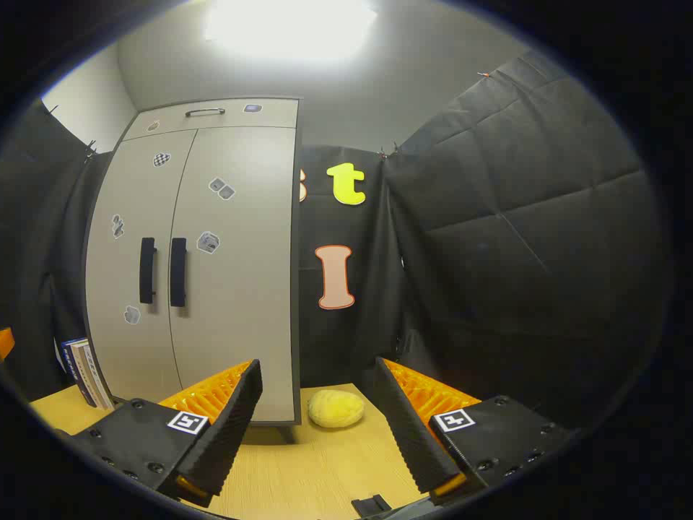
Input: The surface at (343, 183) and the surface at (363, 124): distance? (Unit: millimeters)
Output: about 517 millimeters
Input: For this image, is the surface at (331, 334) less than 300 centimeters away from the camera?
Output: yes
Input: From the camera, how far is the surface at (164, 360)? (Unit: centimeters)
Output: about 33.6 centimeters
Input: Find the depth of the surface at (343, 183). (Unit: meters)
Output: about 1.149 meters
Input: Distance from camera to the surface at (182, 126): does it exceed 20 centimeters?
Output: yes
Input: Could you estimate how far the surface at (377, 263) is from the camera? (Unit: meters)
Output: about 1.123 meters
